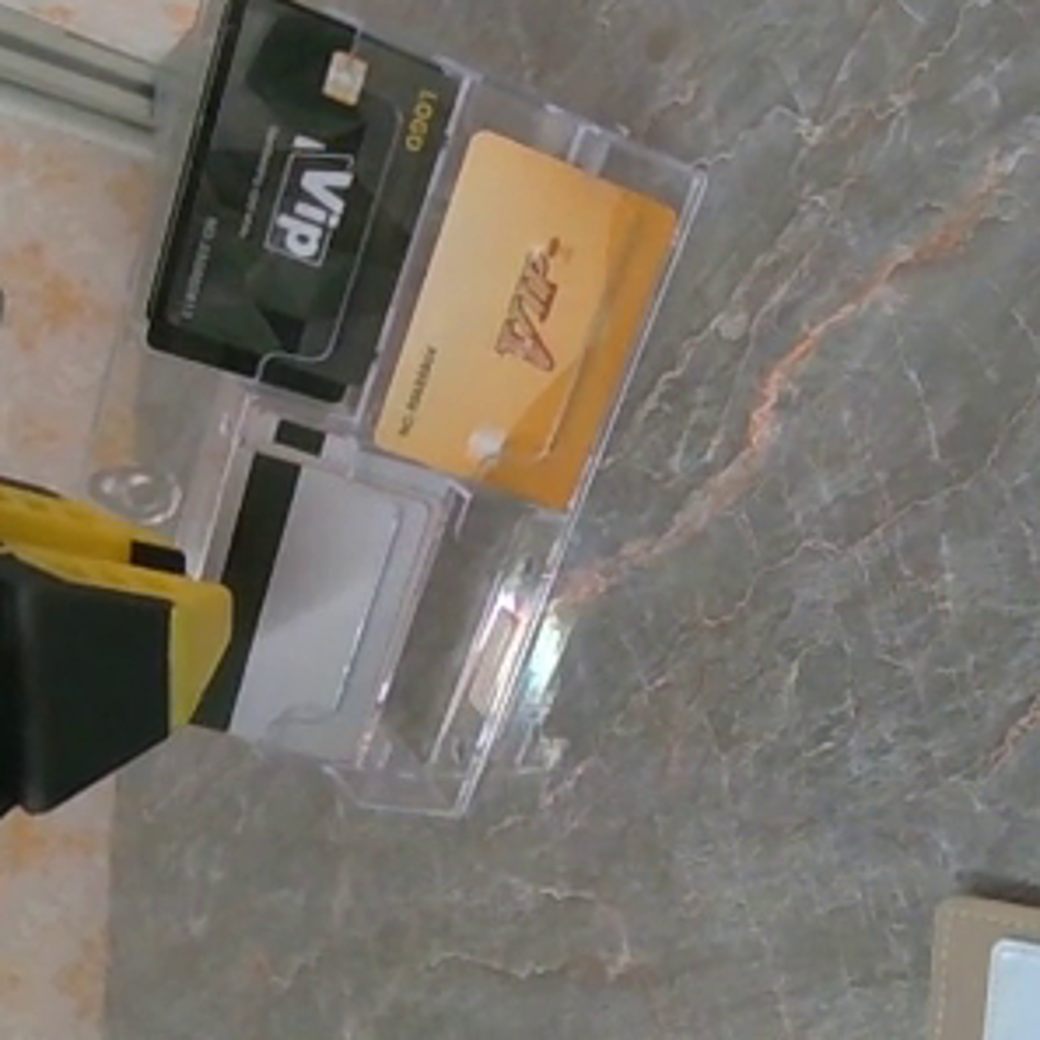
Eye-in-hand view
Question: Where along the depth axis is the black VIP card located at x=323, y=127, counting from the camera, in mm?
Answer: 347 mm

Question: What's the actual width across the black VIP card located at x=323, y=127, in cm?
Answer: 5.8 cm

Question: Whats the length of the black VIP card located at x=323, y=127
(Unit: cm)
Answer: 9.1 cm

